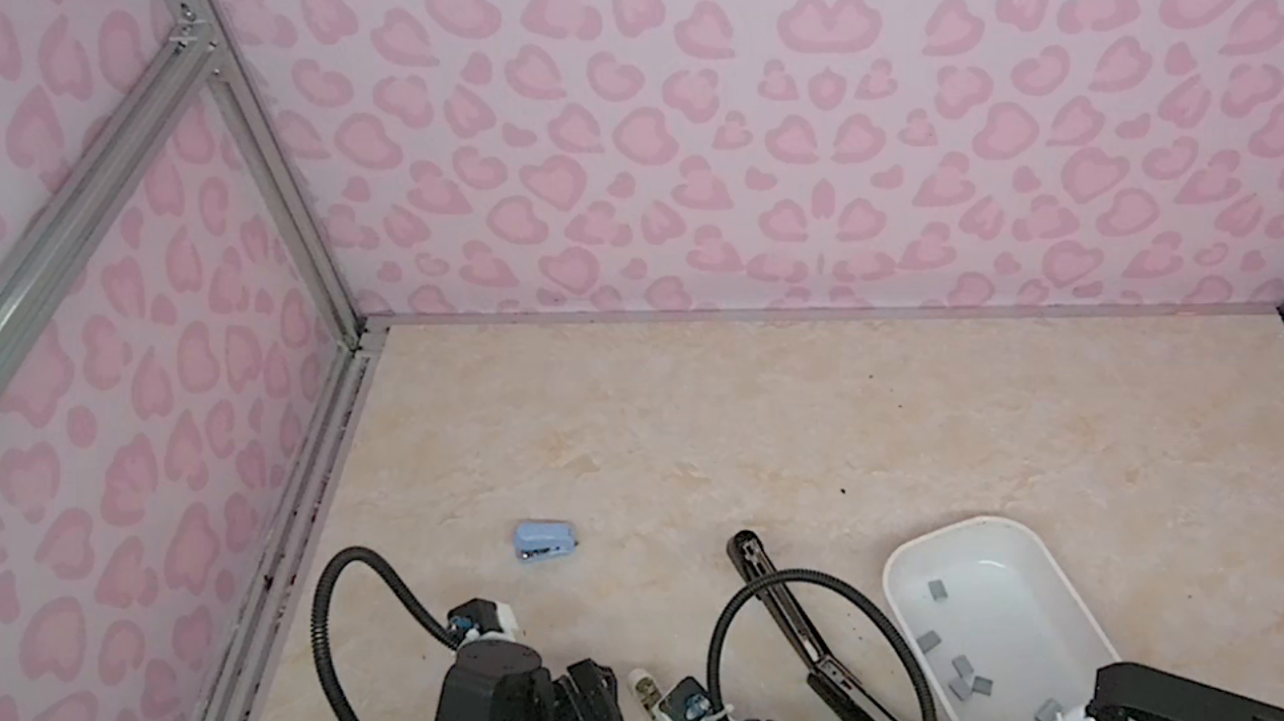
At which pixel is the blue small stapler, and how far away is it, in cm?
(535, 542), 100.4 cm
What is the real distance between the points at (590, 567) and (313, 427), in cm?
42.7
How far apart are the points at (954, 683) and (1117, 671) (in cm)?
41.5
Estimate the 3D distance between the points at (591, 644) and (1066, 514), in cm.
51.0
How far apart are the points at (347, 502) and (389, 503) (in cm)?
4.7
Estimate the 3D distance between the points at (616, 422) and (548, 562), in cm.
18.9
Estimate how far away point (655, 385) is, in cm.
117.5
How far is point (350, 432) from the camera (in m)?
1.14
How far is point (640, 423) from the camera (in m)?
1.13
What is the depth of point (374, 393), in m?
1.17
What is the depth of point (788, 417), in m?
1.14
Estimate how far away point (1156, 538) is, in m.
1.03
